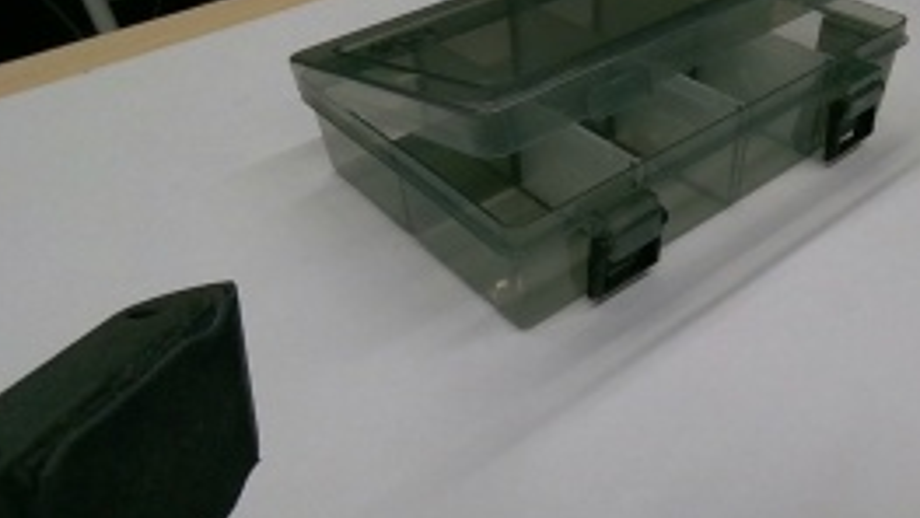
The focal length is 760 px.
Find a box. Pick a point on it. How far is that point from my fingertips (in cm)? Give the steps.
Where the fingertips would meet: at (640, 321), depth: about 11.2 cm
Box: at (554, 113), depth: about 21.6 cm
Ahead = object depth - fingertip depth = 21.6 - 11.2 = 10.4 cm
Right of the fingertips: about -1.5 cm
Down from the fingertips: about -5.7 cm
Straight-line distance = sqrt(ahead^2 + right^2 + down^2) = sqrt(10.4^2 + (-1.5)^2 + (-5.7)^2) = 12.0 cm
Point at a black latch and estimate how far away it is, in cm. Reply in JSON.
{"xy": [627, 236], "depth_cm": 22.7}
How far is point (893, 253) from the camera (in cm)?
25.6
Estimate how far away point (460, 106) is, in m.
0.21
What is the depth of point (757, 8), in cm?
25.0
